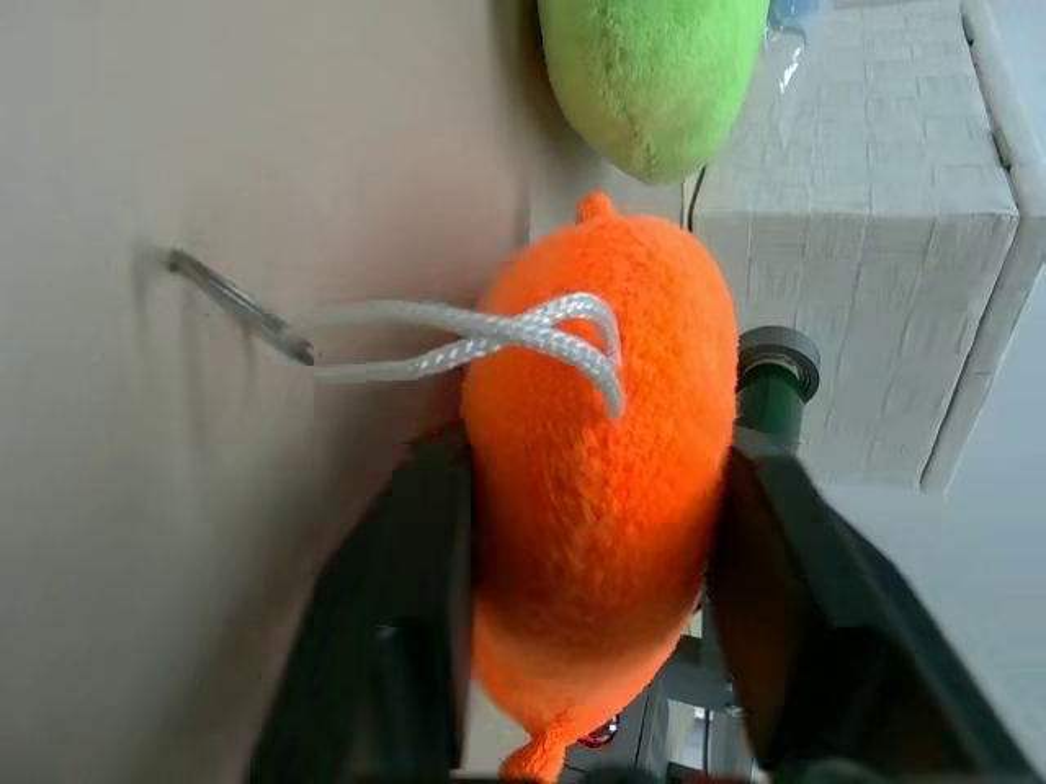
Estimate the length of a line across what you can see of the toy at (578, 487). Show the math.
Physical span ~ 3.0 cm
Edge pixels: (476, 484), (719, 492)
Span in the image = sqrt((719 - 476)**2 + (492 - 484)**2) = 243 px
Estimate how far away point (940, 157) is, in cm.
31.2
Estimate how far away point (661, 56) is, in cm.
13.0
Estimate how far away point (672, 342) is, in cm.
7.6
